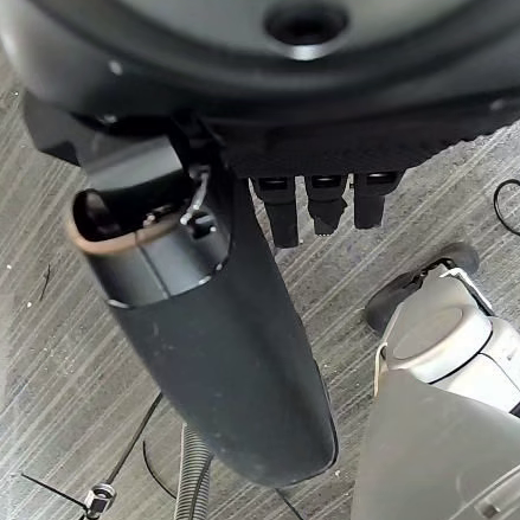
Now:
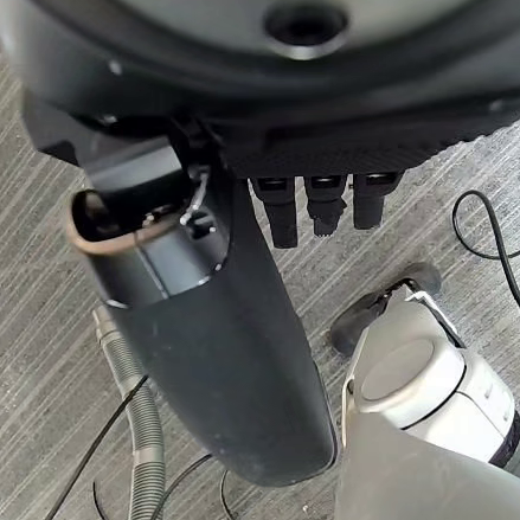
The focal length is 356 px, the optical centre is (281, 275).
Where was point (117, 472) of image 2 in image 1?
[165, 433]
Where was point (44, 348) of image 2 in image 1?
[97, 320]
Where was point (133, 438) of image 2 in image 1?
hidden
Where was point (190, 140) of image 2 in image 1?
on the gripper
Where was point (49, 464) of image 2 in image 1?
[103, 424]
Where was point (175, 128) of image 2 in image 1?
on the gripper
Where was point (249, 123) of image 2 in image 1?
on the gripper
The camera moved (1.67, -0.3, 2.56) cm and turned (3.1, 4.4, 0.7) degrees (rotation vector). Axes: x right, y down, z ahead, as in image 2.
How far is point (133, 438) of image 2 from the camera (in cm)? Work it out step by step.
Match in image 1: hidden, so can't triangulate
Depth by eye ≈ 68.7 cm
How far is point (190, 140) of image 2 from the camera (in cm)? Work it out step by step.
Match in image 1: it moves with the camera, so can't triangulate
Depth by eye ≈ 6.4 cm
